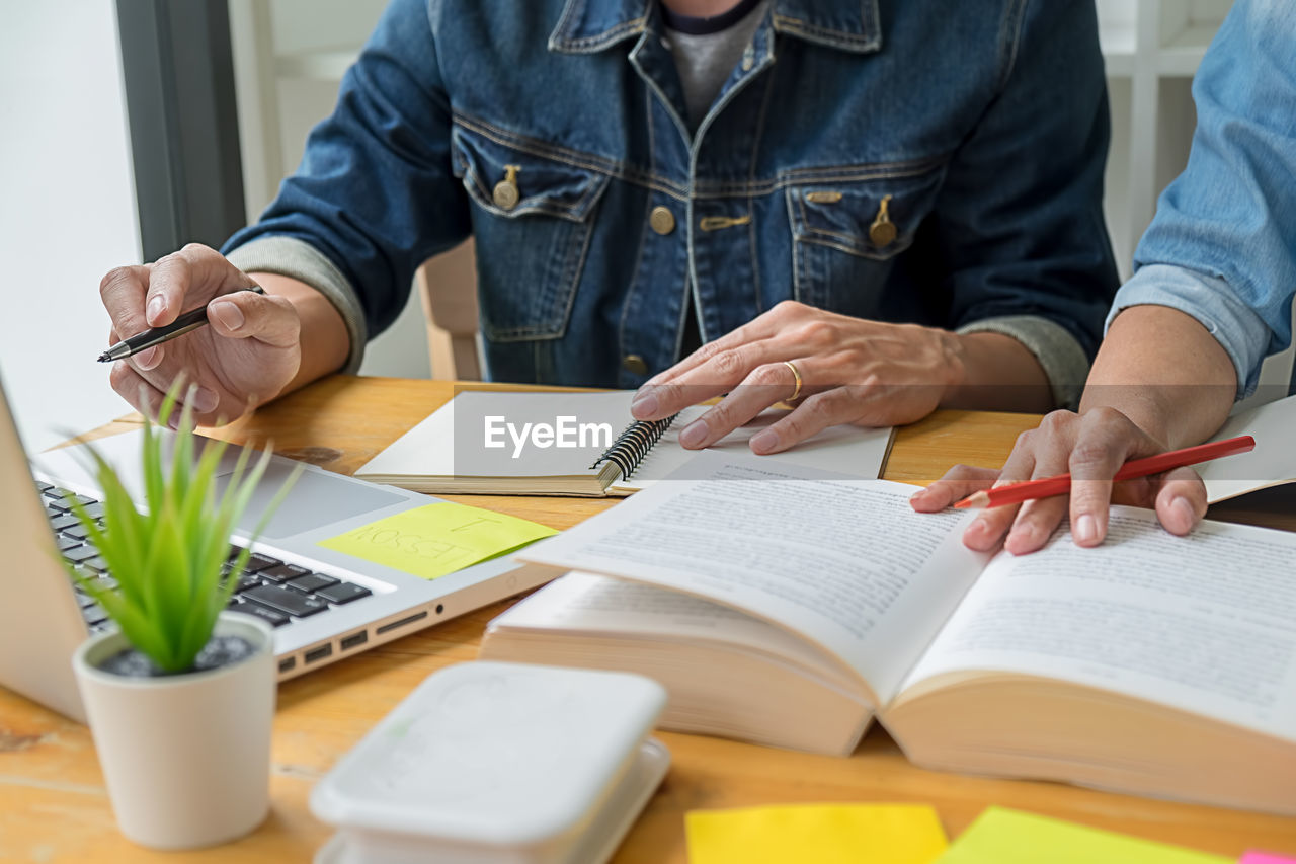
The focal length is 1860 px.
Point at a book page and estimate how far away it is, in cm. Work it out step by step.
Pixel: (791, 554)
Edges: (531, 546), (966, 590)
Apparent size = √((966 − 531)² + (590 − 546)²) = 437 px
True size ≈ 18.6 cm
Depth = focal length × true size / apparent size = 1860 × 18.6 / 437 = 79.2 cm
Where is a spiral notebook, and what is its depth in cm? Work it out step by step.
Pixel: (581, 445)
Edges: (359, 472), (892, 438)
Apparent size = √((892 − 359)² + (472 − 438)²) = 534 px
True size ≈ 30.1 cm
Depth = focal length × true size / apparent size = 1860 × 30.1 / 534 = 104.8 cm
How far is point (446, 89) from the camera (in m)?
1.408
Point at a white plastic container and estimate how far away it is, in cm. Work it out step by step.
Pixel: (498, 768)
Edges: (314, 809), (658, 742)
Apparent size = √((658 − 314)² + (809 − 742)²) = 350 px
True size ≈ 12.3 cm
Depth = focal length × true size / apparent size = 1860 × 12.3 / 350 = 65.4 cm
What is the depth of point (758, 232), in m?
1.366
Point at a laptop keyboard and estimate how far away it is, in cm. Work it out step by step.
Pixel: (251, 586)
Edges: (57, 540), (369, 595)
Apparent size = √((369 − 57)² + (595 − 540)²) = 317 px
True size ≈ 14.0 cm
Depth = focal length × true size / apparent size = 1860 × 14.0 / 317 = 82.1 cm
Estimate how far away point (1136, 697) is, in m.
0.686
